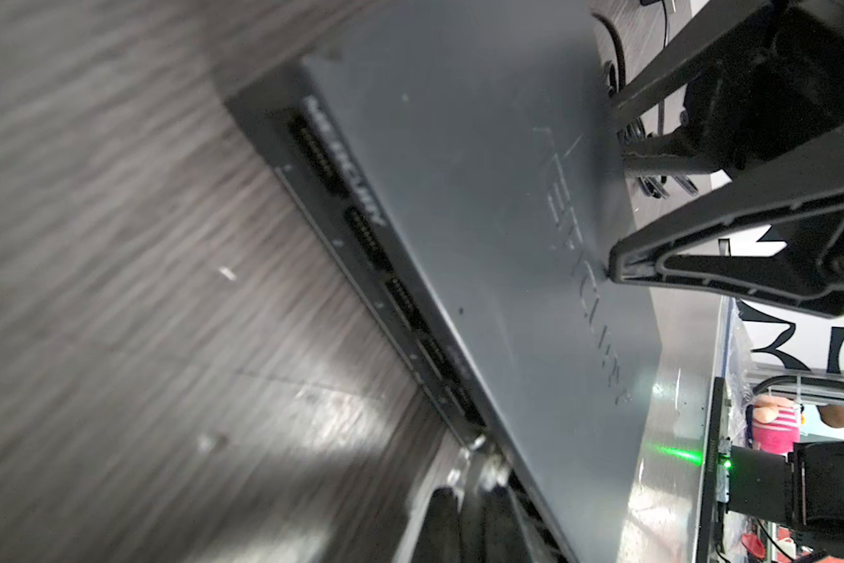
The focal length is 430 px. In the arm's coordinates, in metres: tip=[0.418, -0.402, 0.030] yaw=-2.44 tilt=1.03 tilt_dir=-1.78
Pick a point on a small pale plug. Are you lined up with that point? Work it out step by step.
Small pale plug: pixel (479, 459)
Going straight down, the gripper lands at: (422, 503)
Offset right in the picture ~ 0.003 m
Offset up in the picture ~ 0.012 m
Picture right, in the arm's axes = (cos(yaw), sin(yaw)) = (cos(-2.44), sin(-2.44)) = (-0.764, -0.645)
Picture up, in the arm's axes = (-sin(yaw), cos(yaw)) = (0.645, -0.764)
Move = offset right * picture right + offset up * picture up = 0.003 * (-0.764, -0.645) + 0.012 * (0.645, -0.764) = (0.005, -0.011) m
New position = tip + move = (0.418, -0.402) + (0.005, -0.011) = (0.423, -0.413) m
Distance to move = sqrt(0.005**2 + (-0.011)**2) = 0.012 m
Lined up (within 0.02 m)? 0.012 < 0.02, so yes
